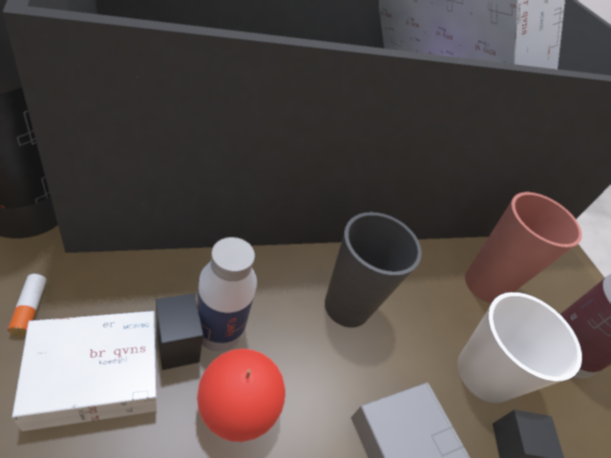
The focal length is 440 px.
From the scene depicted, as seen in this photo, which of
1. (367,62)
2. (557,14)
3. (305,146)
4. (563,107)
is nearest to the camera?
(367,62)

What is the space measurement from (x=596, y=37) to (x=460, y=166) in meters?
0.275

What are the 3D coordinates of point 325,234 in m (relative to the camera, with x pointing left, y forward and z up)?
(-0.021, 0.478, -0.006)

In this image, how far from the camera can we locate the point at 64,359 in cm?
31.8

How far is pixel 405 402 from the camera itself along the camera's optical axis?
358mm

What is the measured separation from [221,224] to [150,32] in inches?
7.58

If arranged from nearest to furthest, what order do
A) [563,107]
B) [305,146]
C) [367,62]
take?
[367,62] < [305,146] < [563,107]

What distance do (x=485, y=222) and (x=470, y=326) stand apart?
0.460ft

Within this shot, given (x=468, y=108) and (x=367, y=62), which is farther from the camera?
(x=468, y=108)

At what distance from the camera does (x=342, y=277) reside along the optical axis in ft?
1.243

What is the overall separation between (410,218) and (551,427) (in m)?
0.233

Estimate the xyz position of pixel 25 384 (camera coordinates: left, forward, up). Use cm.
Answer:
(19.0, 30.1, -10.5)

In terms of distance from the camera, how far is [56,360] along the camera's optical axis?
31.6 centimetres

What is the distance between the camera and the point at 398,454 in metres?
0.329

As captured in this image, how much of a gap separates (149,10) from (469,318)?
0.588 m

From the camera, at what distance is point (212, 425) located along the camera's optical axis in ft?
1.002

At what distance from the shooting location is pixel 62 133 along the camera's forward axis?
1.034 ft

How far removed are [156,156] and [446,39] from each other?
0.406 metres

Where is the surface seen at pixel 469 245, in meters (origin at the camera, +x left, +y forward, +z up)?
(-0.200, 0.543, -0.020)

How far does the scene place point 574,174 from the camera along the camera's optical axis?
501mm

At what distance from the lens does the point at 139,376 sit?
1.056ft

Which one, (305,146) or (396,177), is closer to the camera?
(305,146)
